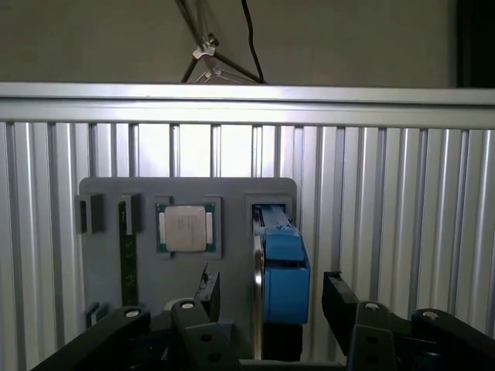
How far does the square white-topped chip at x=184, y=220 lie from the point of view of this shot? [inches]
10.7
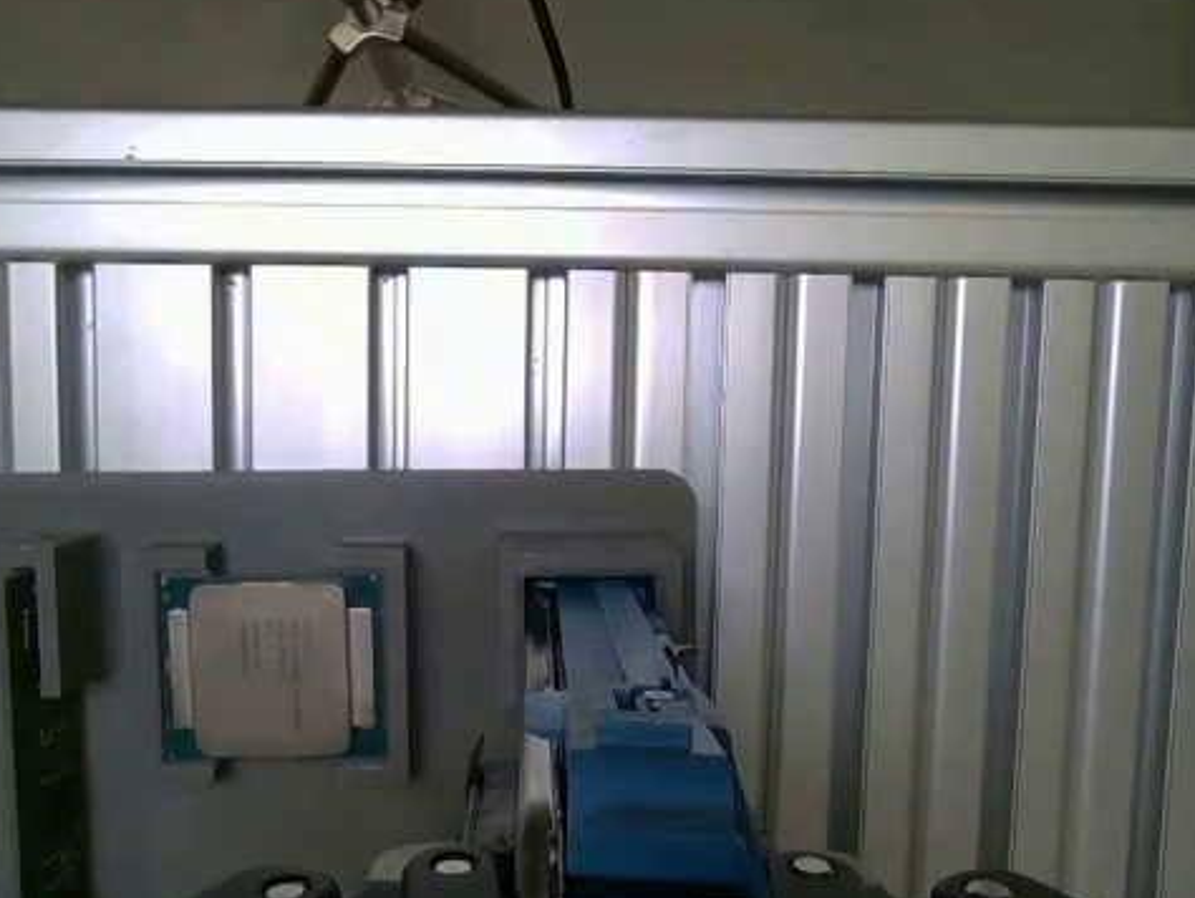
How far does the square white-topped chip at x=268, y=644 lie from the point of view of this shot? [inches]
9.0
